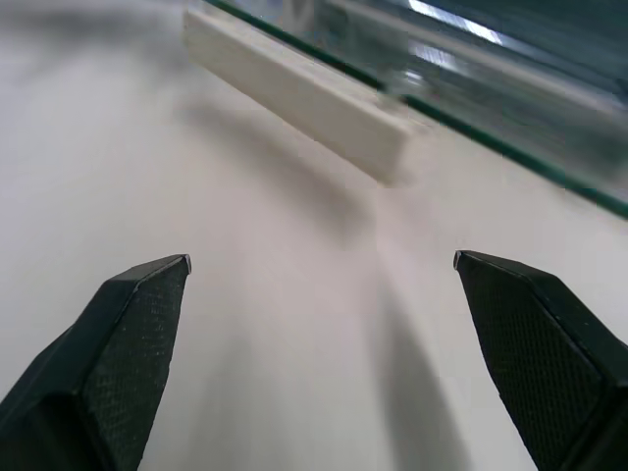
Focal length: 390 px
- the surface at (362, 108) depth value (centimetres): 14.4
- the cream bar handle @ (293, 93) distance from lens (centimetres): 16.5
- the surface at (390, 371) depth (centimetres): 12.3
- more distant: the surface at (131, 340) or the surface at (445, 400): surface at (445, 400)
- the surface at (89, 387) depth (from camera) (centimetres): 5.6
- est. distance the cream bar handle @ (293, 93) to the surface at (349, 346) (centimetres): 10.6
